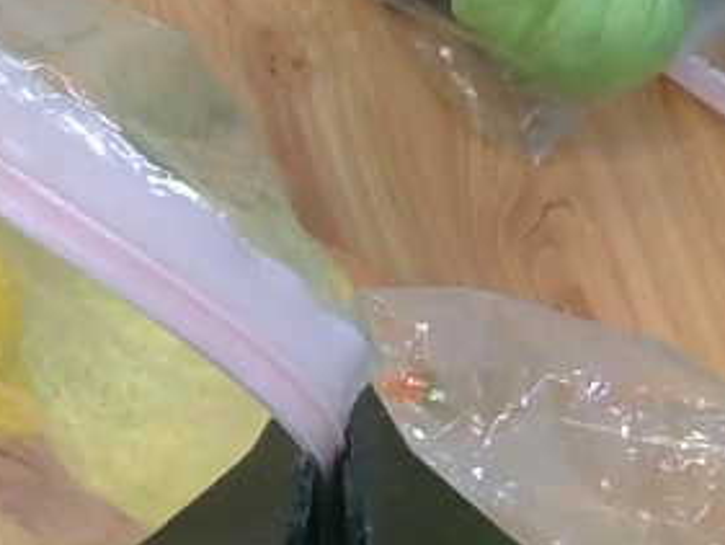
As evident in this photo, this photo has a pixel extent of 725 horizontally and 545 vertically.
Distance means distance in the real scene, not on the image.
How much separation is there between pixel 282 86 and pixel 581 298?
0.161m

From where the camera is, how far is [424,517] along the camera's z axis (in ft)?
0.296

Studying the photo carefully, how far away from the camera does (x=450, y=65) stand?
42.8 centimetres

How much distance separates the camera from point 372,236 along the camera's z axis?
432 millimetres

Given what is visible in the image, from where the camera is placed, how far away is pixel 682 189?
0.463 meters

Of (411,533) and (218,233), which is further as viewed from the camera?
(218,233)

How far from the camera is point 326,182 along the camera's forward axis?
1.418 feet

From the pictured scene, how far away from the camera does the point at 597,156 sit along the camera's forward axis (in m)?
0.458

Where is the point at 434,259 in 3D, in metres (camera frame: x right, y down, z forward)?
(0.031, -0.006, 0.436)

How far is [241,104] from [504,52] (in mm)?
116

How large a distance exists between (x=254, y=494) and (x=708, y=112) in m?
0.424

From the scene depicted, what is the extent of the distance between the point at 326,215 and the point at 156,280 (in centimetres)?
32.7

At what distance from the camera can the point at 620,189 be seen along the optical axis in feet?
1.499

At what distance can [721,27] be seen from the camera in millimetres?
387

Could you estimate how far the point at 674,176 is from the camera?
0.463 metres

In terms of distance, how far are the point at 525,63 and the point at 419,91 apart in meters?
0.070

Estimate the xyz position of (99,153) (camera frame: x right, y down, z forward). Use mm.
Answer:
(-28, -12, 104)

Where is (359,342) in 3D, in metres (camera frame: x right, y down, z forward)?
(0.000, 0.008, 0.115)
